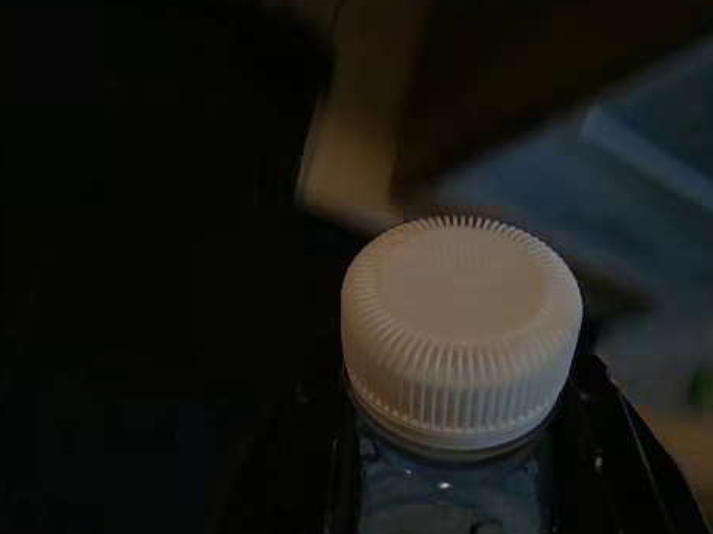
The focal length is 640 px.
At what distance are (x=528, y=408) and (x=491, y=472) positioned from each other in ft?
0.033

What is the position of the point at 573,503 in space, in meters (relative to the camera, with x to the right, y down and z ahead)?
(0.025, 0.027, 0.070)

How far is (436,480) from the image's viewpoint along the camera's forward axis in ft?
0.240

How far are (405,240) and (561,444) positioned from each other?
1.20 inches

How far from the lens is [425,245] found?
0.253 ft

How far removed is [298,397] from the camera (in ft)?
0.246

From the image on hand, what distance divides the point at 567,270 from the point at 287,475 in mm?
40

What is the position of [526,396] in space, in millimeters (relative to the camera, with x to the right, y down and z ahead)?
(18, 14, 66)

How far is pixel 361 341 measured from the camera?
69 mm

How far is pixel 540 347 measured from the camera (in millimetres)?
66

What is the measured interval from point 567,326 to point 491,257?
0.012 meters

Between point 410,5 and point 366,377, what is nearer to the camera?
point 366,377

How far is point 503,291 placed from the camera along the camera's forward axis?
70 mm

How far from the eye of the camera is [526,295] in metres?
0.070

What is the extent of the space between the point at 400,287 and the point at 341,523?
26 mm

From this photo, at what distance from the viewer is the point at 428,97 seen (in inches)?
30.84

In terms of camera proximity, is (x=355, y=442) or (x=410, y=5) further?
(x=410, y=5)

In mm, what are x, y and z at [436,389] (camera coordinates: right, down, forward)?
(8, 13, 65)

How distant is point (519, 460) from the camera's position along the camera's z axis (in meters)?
0.072
